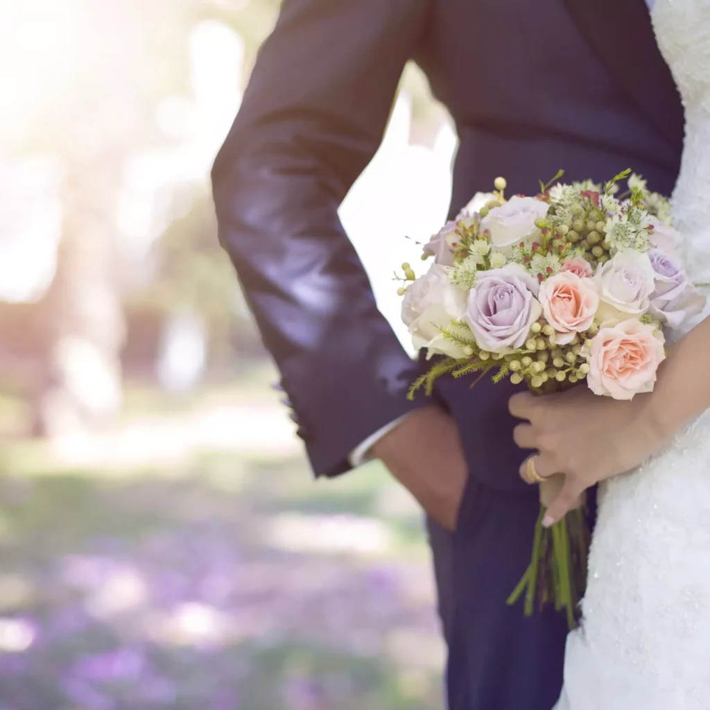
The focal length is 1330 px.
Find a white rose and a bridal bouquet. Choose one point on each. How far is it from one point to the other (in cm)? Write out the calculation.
White rose: pixel (434, 311), depth ≈ 106.6 cm
Bridal bouquet: pixel (551, 316), depth ≈ 100.5 cm
Difference across the image ≈ 8.5 cm
Depth difference = 106.6 - 100.5 = 6.1 cm
Distance = √(difference across the image² + depth difference²) = √(8.5² + 6.1²) = 10.5 cm
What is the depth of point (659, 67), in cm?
114.1
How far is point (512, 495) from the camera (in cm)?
119.0
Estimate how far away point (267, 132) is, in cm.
124.0
